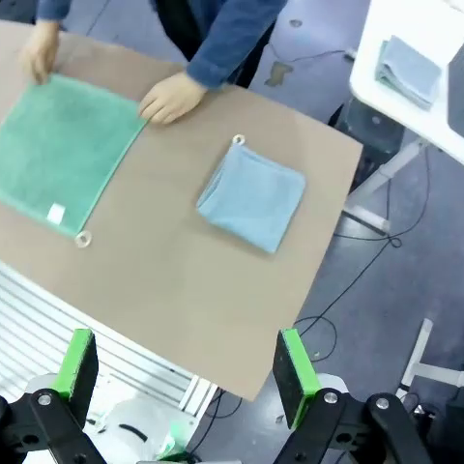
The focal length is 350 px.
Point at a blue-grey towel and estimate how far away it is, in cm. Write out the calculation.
Pixel: (253, 196)
Opposite edges: (214, 173), (293, 214)
Size in the image = sqrt((293 - 214)**2 + (214 - 173)**2) = 89 px
Actual size ~ 17.1 cm
Depth = focal length * actual size / size in the image = 350 * 17.1 / 89 = 67.2 cm
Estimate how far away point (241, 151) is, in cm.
68.7
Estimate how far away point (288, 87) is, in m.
1.734
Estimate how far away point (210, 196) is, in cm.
64.8
